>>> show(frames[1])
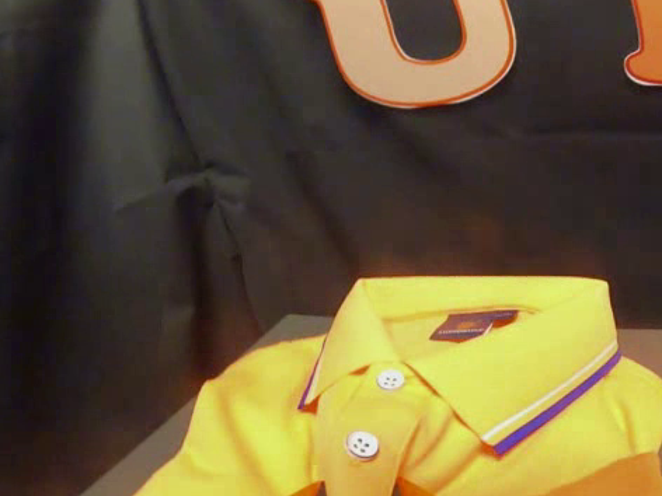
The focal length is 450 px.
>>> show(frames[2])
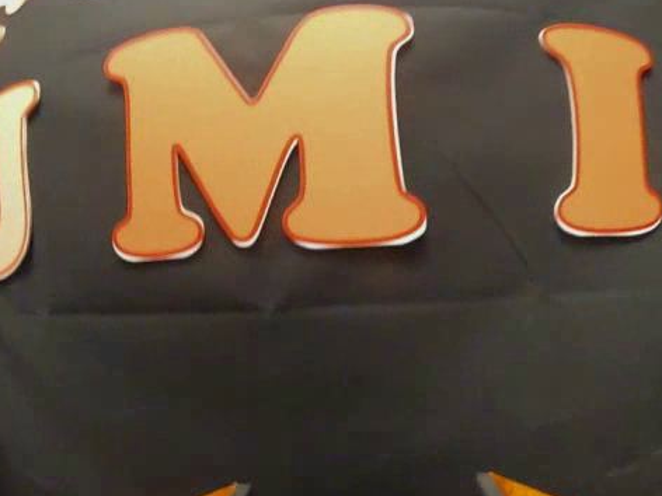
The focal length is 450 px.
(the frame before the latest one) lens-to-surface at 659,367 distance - 21.5 centimeters
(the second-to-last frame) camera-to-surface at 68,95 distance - 59.1 centimeters
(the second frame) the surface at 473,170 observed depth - 48.8 centimeters
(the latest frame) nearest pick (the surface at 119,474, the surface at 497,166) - the surface at 497,166
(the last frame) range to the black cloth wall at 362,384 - 51.4 centimeters
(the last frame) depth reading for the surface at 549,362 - 49.8 centimeters
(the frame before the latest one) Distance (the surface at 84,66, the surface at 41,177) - 23.3 centimeters
